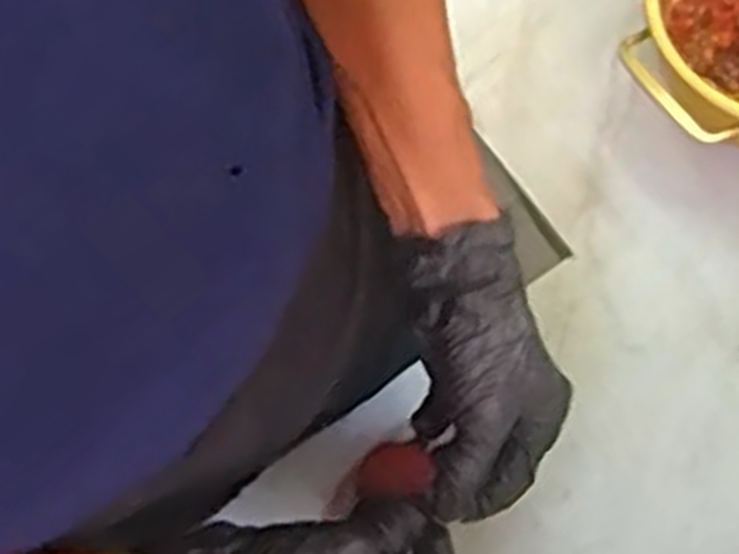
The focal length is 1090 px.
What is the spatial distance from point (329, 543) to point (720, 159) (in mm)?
339

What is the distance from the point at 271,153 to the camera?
0.33 meters

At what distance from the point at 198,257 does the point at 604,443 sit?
325 mm

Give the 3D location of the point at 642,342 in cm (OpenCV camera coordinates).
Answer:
(15.6, 3.8, 61.0)

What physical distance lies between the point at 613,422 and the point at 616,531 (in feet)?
0.19

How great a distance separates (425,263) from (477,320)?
0.110 feet

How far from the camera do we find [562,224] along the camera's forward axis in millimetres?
640

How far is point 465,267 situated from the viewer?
47.8 centimetres

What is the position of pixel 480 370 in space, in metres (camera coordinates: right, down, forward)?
(0.050, 0.041, 0.489)

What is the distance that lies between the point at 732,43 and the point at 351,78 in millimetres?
312

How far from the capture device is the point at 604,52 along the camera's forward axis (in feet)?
2.21

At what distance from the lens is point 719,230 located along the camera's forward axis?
0.62 metres

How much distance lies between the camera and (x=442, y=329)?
0.49 metres

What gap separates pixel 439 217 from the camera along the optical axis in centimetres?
47.7

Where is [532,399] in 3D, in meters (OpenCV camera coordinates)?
(0.078, 0.058, 0.515)

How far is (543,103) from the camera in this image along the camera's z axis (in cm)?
67.4

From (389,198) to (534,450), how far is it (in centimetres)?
14.3

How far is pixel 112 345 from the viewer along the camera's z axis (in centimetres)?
34.5
